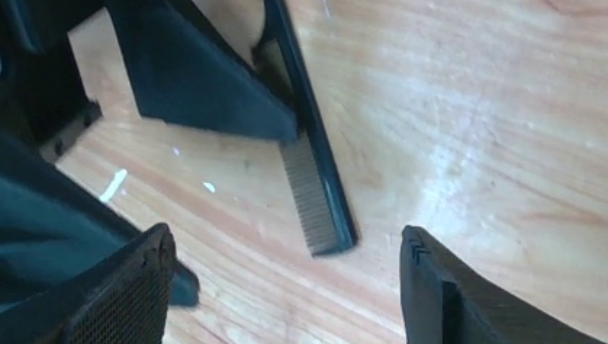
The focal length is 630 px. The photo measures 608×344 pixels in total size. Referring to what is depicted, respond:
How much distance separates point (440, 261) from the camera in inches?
4.53

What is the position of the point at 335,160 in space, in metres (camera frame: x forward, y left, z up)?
(0.252, -0.013, 0.005)

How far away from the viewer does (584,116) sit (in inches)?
7.75

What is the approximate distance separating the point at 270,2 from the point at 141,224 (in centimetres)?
13.6

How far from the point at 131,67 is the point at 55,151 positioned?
4.7cm

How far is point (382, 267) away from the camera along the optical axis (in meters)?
0.246

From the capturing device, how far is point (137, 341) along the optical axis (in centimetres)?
11.4

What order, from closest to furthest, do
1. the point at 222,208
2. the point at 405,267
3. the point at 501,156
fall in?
the point at 405,267, the point at 501,156, the point at 222,208

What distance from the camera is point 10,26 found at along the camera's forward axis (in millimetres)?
223

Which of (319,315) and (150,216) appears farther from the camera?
(150,216)

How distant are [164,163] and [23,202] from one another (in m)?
0.134

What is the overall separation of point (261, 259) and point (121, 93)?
116mm

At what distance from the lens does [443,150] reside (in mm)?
225

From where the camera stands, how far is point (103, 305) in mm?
96

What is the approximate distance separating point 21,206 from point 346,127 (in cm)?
12.3

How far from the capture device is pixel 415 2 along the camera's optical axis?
224mm

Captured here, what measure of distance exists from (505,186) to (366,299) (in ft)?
0.243

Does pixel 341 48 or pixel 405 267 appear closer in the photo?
pixel 405 267

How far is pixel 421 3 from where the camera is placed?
22.3cm

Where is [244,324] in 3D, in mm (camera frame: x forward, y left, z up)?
(290, 27, -70)

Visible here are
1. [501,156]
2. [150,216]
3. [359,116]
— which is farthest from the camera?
[150,216]

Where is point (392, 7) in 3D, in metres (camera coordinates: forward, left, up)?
(0.229, -0.033, 0.061)

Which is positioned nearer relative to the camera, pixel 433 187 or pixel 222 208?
pixel 433 187
